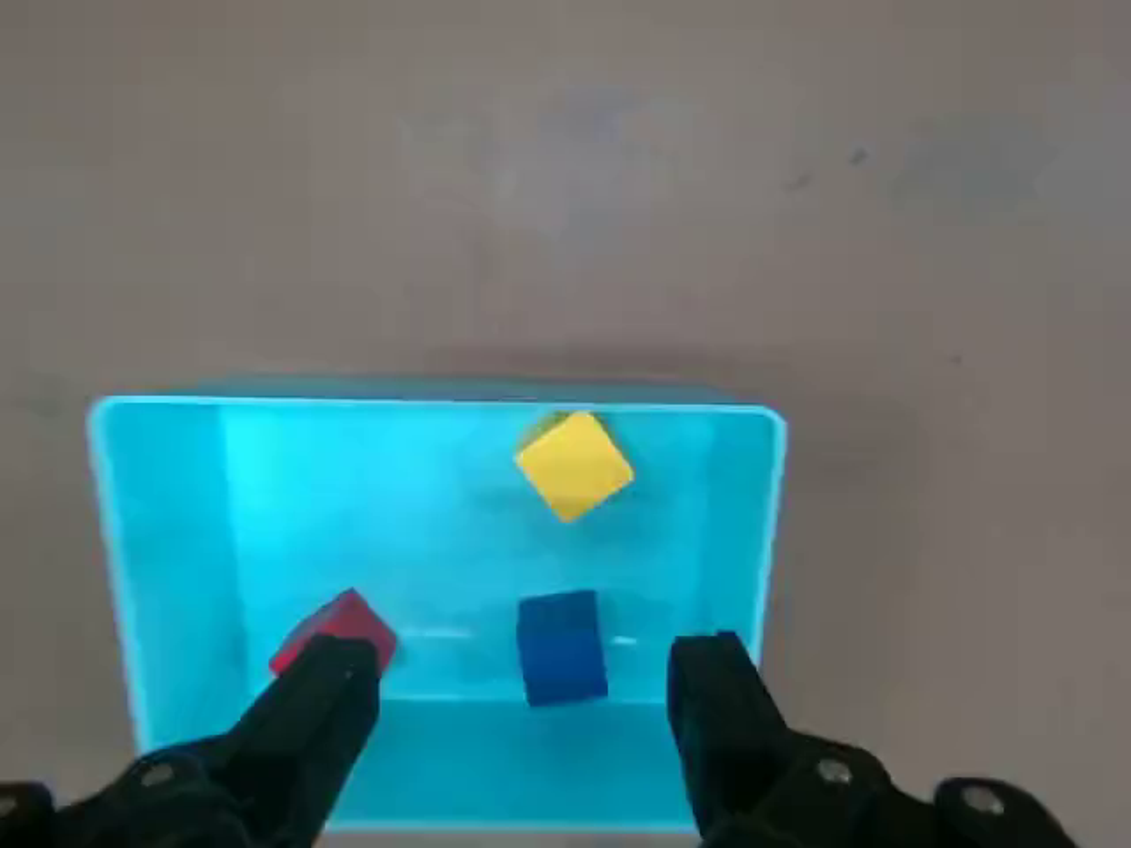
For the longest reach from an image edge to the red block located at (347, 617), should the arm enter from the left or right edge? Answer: right
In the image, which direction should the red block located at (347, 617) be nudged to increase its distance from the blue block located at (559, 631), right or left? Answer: left
